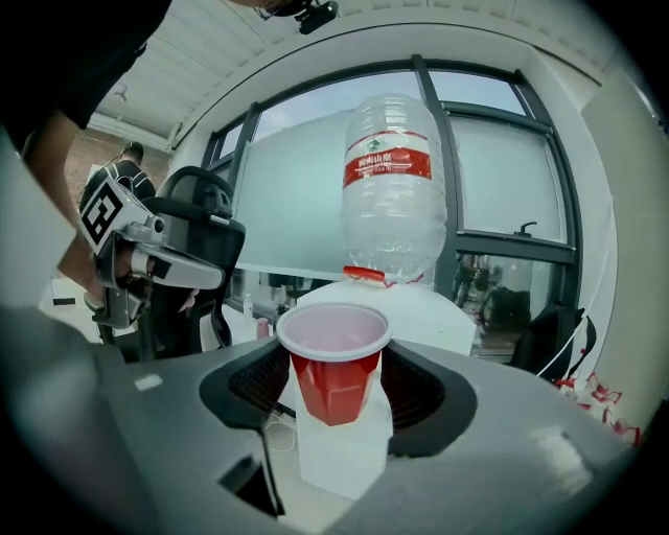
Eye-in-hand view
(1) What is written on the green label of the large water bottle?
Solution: The main band of the bottle's label is red, not green, and it carries white Chinese characters.
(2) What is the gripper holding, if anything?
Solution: The gripper has a red cup with a white rim between its jaws.
(3) what is distance between the cup at x=335, y=361 and the point at x=286, y=206
Report lengths in inches.
Solution: 44.7 inches.
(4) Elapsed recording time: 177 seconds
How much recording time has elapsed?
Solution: 177 seconds
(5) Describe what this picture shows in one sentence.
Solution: A fisheye view shows a gripper with a red cup between its jaws in front of a white water dispenser topped by a large clear bottle, with windows behind and a person's arm beside another gripper device on the left.
(6) How distant is the point at x=302, y=311 from the point at x=241, y=210 (inches)?
Solution: 58.7 inches.
(7) In this picture, how far from the camera is the cup at x=335, y=361 (inches)?
Solution: 2.5 inches.
